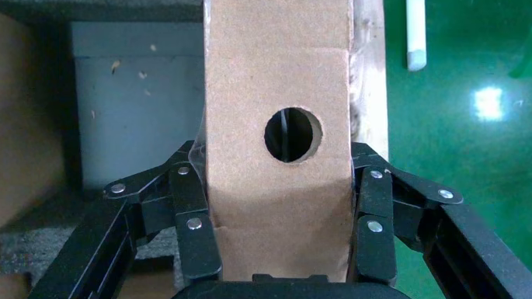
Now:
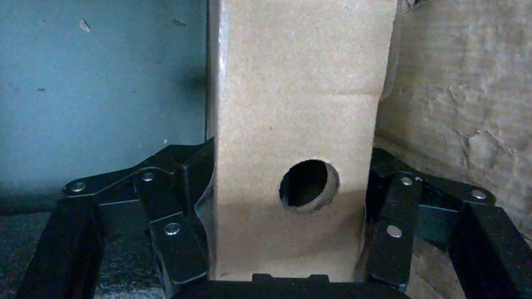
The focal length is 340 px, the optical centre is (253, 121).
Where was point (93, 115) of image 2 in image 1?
[151, 140]
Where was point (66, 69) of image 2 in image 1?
[137, 115]
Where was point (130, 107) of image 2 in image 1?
[171, 135]
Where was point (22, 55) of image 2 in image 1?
[116, 109]
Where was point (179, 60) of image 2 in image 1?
[197, 107]
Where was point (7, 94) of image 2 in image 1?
[107, 130]
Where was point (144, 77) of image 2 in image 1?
[178, 117]
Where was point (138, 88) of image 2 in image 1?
[175, 123]
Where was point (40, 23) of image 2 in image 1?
[125, 92]
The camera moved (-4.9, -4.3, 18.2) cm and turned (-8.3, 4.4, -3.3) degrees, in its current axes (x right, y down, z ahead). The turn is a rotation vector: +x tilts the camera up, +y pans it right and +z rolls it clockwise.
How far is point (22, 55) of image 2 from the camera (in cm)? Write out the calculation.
In image 1: (116, 109)
Lens distortion: small
Corrected for the turn = (116, 109) rotated by (8.3, -4.4, 3.3) degrees = (84, 49)
Disparity in x = 84 − 22 = 62 px
Pixels from centre = 84 − 253 = -169 px
Depth = (focal length × move right − pixels from centre × move ahead) ÷ disparity = (340 × (-4.9) − (-169) × 18.2) ÷ 62 = (-1666 − (-3075.8)) ÷ 62 = 1409.8 ÷ 62 = 22.7 cm
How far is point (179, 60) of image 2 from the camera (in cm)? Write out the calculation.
In image 1: (197, 107)
Lens distortion: small
Corrected for the turn = (197, 107) rotated by (8.3, -4.4, 3.3) degrees = (171, 52)
Disparity in x = 171 − 179 = -8 px, too small to triangulate
Estimated depth ≈ 24.6 cm
